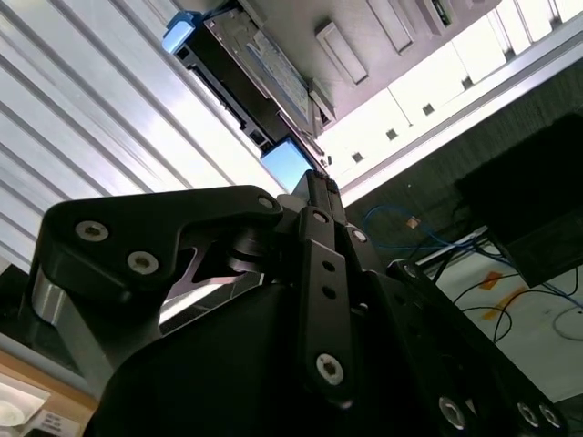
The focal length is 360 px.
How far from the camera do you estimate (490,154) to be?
1.226 metres

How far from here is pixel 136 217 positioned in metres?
0.085

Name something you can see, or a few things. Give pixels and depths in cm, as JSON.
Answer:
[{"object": "disk", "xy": [247, 67], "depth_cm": 17.9}]

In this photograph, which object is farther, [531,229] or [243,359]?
[531,229]

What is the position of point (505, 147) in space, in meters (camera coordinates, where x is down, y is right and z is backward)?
(-0.237, 0.726, -1.210)

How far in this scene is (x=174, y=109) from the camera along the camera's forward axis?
0.343 m

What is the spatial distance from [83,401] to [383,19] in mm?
782

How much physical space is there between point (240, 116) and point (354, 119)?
0.184m

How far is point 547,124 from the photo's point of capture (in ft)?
3.815

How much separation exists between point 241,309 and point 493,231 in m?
1.169

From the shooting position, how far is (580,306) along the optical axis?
141.1 cm

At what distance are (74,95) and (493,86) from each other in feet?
1.278

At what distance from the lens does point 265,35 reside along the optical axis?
0.280 m

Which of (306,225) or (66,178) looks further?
(66,178)

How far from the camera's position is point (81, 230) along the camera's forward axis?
0.075m

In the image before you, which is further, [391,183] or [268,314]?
[391,183]

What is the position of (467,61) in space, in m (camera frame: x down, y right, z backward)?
(-0.137, 0.156, -0.316)

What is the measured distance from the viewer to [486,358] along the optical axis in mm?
84
